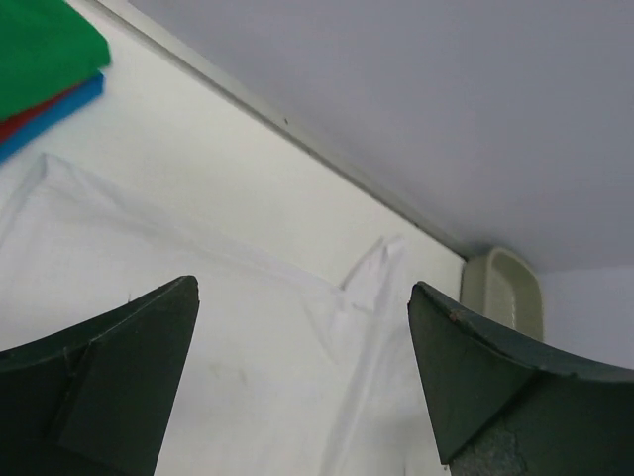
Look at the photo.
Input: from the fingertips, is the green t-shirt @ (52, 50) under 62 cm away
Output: yes
